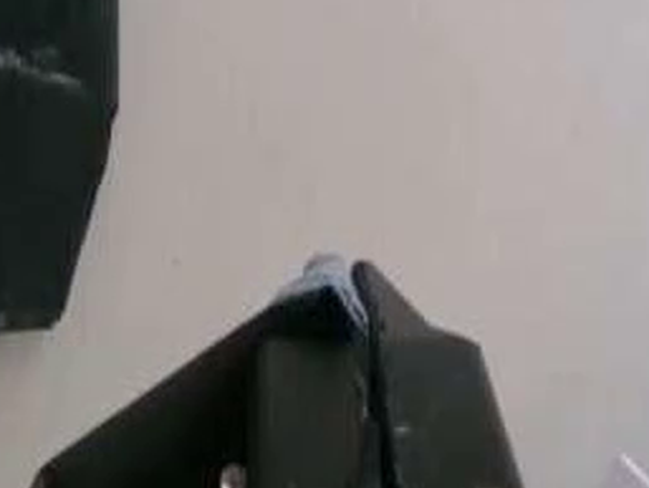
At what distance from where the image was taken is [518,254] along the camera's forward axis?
812 millimetres

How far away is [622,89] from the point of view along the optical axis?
81.6 cm

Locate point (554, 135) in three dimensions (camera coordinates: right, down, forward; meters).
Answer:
(0.212, -0.074, 0.772)

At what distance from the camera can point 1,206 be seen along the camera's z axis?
410mm

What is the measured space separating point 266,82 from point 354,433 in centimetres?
44.9

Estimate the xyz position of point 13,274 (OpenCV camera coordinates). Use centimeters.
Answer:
(-16.8, 1.3, 43.5)

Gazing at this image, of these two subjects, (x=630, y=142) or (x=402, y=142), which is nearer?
(x=402, y=142)

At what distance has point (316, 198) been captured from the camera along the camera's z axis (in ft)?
2.000

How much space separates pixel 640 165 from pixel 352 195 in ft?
1.348

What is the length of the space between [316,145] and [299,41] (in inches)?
2.58

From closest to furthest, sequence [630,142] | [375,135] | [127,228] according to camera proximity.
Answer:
[127,228] < [375,135] < [630,142]

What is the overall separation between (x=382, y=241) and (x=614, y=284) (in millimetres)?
409

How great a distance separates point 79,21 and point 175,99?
9.5 centimetres

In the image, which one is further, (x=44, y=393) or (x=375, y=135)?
(x=375, y=135)

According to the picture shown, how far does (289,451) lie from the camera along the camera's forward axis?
0.103 metres

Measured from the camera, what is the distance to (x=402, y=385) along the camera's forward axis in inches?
4.36

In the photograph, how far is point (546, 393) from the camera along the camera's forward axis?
37.60 inches

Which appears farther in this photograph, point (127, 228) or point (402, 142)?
point (402, 142)

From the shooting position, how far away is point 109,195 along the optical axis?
0.498 m

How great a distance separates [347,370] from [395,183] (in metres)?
0.546

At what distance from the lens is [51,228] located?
0.449 meters

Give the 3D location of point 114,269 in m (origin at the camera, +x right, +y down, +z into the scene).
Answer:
(-0.134, 0.013, 0.519)

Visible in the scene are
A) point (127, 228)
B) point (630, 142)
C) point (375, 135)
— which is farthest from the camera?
point (630, 142)
